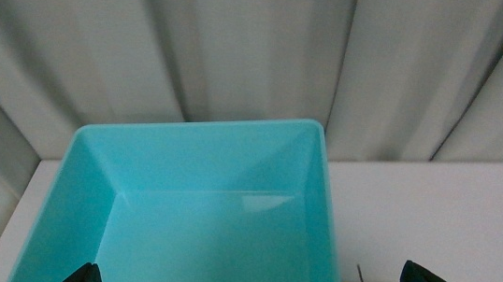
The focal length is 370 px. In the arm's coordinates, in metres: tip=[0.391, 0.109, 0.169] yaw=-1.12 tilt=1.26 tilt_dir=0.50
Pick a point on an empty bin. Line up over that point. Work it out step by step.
Empty bin: pixel (323, 201)
Going straight down, the gripper lands: below the picture
Gap right in the picture ≈ 0.063 m
Gap up in the picture ≈ 0.139 m
Picture right, in the arm's axes = (cos(yaw), sin(yaw)) = (cos(-1.12), sin(-1.12)) = (0.436, -0.900)
Picture up, in the arm's axes = (-sin(yaw), cos(yaw)) = (0.900, 0.436)
Move = gap right × picture right + gap up × picture up = 0.063 × (0.436, -0.900) + 0.139 × (0.900, 0.436) = (0.153, 0.004) m
Goal = tip + move = (0.391, 0.109) + (0.153, 0.004) = (0.544, 0.113) m
Distance to move = √(0.153² + 0.004²) = 0.153 m
Lined up to begin with (within 0.02 m)? 0.153 ≥ 0.02, so no
